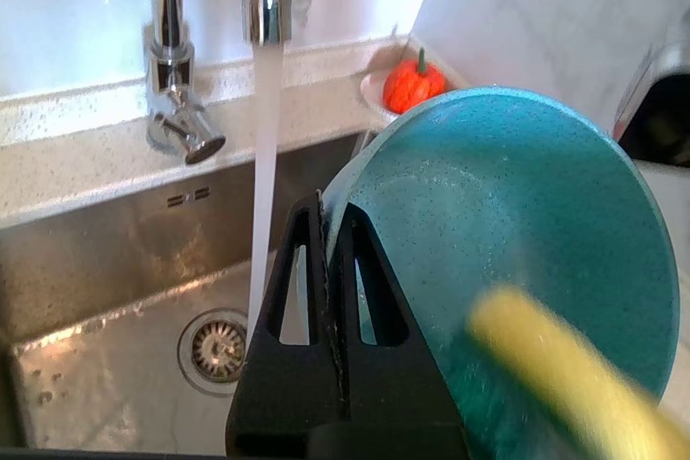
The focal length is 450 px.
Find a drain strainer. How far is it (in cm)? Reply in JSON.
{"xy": [212, 337], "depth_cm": 58.5}
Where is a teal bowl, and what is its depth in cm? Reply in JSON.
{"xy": [506, 199], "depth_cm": 17.9}
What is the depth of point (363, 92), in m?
0.56
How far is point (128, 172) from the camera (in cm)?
44.1
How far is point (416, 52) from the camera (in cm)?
57.8
